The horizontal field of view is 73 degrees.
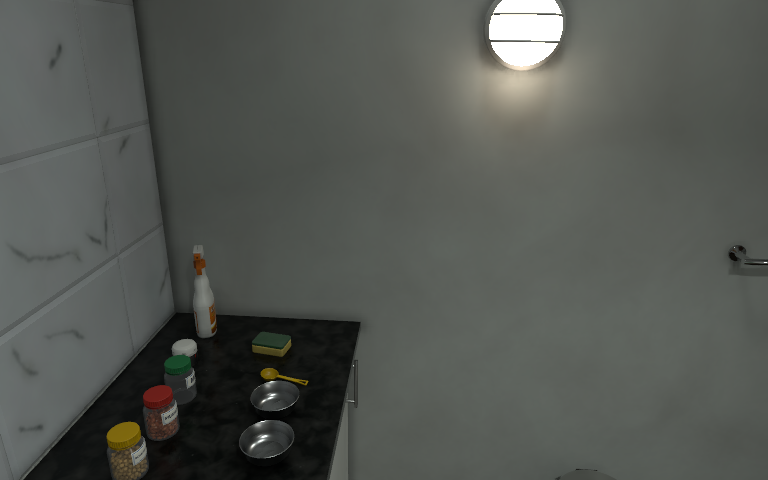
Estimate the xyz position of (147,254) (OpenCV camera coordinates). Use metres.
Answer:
(-0.668, 0.041, 1.462)

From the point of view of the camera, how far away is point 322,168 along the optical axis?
57.56 inches

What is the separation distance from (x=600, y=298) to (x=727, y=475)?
82.4 cm

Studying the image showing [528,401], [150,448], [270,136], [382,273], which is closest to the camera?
[150,448]

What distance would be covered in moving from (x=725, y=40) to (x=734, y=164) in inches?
12.72

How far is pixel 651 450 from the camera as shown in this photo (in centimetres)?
172.6

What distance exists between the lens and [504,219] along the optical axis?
1.480m

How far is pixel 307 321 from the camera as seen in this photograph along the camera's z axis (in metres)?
1.620

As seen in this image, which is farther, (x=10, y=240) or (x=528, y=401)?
(x=528, y=401)

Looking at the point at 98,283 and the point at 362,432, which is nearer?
the point at 98,283

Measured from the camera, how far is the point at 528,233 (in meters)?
1.490

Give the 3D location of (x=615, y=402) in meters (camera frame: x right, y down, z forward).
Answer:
(0.747, 0.524, 1.670)

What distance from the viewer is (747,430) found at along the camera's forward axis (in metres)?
1.674

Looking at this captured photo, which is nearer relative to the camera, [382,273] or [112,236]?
[112,236]

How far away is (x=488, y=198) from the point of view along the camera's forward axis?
1.461m

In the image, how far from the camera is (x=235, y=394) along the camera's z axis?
1.277 meters

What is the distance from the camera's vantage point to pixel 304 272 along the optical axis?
1.579 meters

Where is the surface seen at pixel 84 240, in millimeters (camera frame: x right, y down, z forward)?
(-681, 1, 1178)

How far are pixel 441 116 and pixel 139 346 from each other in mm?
1046

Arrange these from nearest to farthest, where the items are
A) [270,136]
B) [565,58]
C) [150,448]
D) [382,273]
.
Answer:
[150,448] < [565,58] < [270,136] < [382,273]

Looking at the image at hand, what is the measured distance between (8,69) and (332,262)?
0.898 m

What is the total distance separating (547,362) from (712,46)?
982 millimetres

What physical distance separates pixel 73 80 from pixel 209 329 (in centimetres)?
73.7
